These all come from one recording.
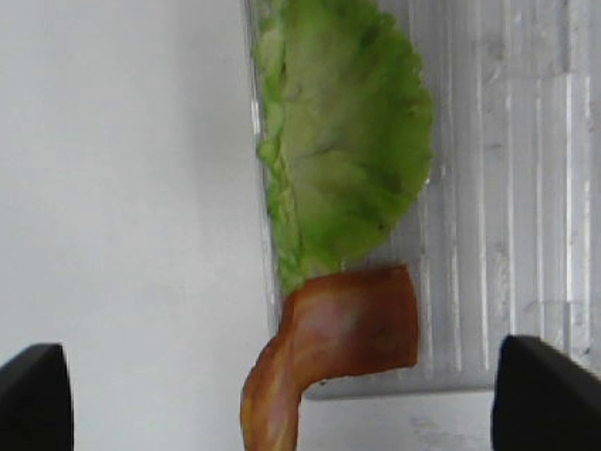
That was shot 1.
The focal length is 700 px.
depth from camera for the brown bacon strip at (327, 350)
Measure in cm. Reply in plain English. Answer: Maybe 28.4 cm.
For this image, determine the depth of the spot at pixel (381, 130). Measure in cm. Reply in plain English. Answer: Estimated at 26.6 cm.
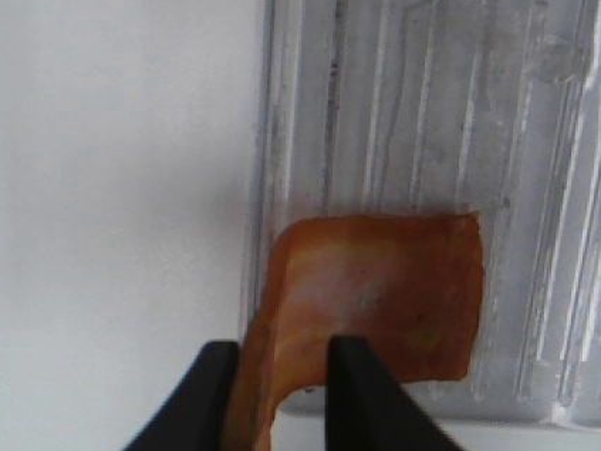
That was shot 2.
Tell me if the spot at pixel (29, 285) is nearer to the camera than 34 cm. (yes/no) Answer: Yes.
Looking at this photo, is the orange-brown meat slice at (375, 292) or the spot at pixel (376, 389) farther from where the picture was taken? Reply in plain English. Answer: Probably the orange-brown meat slice at (375, 292).
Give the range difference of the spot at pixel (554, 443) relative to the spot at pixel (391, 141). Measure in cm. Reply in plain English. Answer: It's 2.5 cm farther away.
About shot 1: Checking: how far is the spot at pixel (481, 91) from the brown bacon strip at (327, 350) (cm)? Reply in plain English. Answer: The distance is about 11.8 cm.
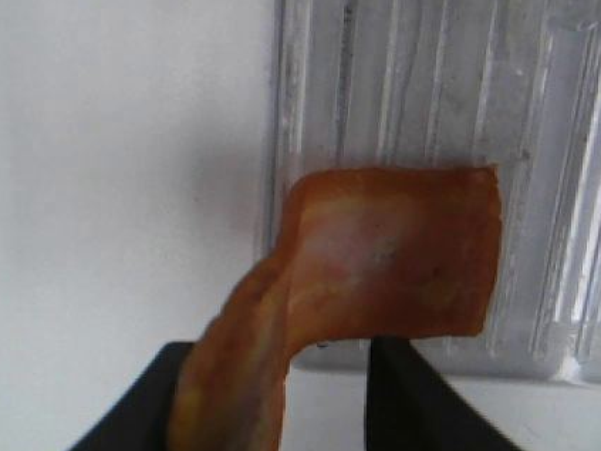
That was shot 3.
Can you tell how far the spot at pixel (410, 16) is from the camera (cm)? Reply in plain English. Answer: Looks like 15.5 cm.
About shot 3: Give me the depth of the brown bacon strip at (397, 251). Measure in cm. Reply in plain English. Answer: Roughly 16.7 cm from the viewpoint.
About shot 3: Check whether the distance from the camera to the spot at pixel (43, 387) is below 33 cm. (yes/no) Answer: Yes.
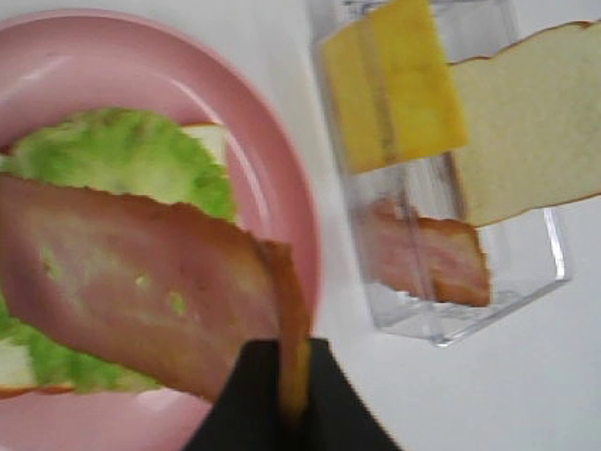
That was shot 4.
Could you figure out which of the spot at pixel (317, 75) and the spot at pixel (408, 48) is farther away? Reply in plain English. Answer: Farther: the spot at pixel (317, 75)
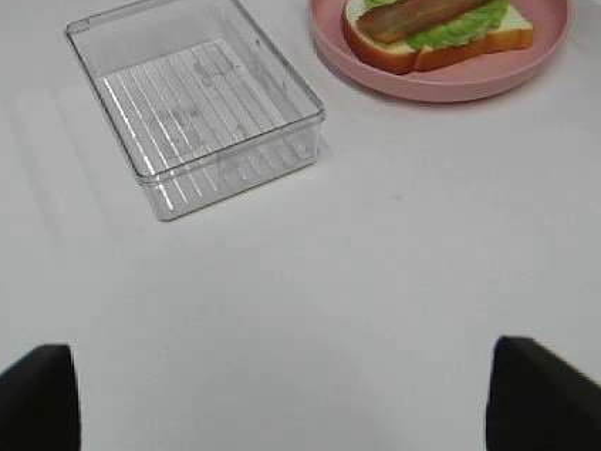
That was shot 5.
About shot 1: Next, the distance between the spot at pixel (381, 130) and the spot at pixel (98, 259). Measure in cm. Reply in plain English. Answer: Best guess: 12.3 cm.
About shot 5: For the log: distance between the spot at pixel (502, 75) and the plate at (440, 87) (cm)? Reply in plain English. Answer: Looks like 4.6 cm.
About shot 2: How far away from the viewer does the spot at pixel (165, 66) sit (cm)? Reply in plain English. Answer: I'd estimate 15.8 cm.
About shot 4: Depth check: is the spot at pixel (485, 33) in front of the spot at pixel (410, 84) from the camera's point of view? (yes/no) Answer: No.
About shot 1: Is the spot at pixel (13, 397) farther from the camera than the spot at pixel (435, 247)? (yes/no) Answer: No.
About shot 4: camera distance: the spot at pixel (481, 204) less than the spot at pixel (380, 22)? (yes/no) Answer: No.
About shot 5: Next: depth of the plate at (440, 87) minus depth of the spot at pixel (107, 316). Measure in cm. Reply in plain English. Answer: Around 9.1 cm, I think.
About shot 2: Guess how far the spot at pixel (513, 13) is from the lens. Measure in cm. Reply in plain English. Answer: 15.8 cm.
